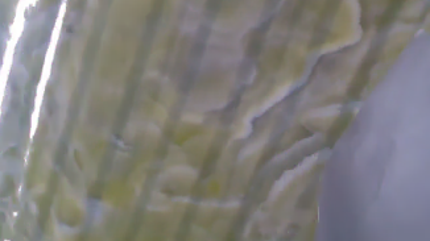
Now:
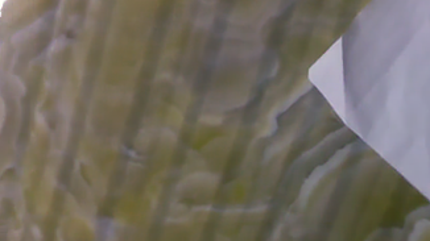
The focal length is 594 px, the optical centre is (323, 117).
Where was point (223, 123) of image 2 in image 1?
[203, 122]
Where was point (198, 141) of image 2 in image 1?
[180, 137]
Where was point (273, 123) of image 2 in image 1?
[248, 126]
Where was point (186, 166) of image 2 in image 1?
[169, 158]
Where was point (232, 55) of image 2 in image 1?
[211, 60]
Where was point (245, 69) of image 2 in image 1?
[223, 74]
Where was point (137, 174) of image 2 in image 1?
[127, 160]
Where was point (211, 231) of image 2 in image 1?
[190, 219]
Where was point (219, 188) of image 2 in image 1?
[197, 183]
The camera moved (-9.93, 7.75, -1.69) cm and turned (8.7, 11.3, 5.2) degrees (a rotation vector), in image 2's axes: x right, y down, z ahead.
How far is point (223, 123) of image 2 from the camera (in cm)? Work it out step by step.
Match in image 1: (203, 122)
Lens distortion: small
Without the rotation = (203, 122) rotated by (-8.7, -11.3, -5.2) degrees = (77, 234)
Disparity in x = 77 − 223 = -146 px
Pixels from centre = 77 − 323 = -246 px
Depth = (focal length × move right − pixels from centre × move ahead) / disparity = (594 × (-9.93) − (-246) × (-1.69)) / (-146) = (-5898.42 − 415.74) / (-146) = -6314.16 / (-146) = 43.2 cm
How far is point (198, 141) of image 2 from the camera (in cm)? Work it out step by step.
Match in image 1: (180, 137)
Lens distortion: small
Without the rotation = (180, 137) rotated by (-8.7, -11.3, -5.2) degrees = (51, 253)
Disparity in x = 51 − 198 = -147 px
Pixels from centre = 51 − 323 = -272 px
Depth = (focal length × move right − pixels from centre × move ahead) / disparity = (594 × (-9.93) − (-272) × (-1.69)) / (-147) = (-5898.42 − 459.68) / (-147) = -6358.1 / (-147) = 43.3 cm
